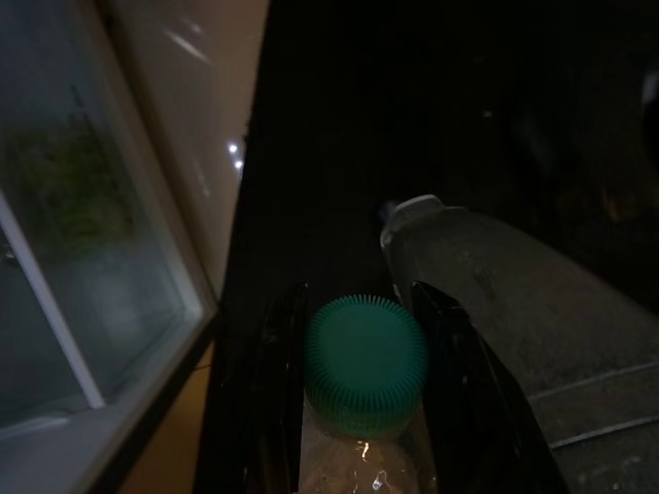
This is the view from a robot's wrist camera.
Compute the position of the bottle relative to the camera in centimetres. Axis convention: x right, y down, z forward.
[0.8, 3.9, 8.6]
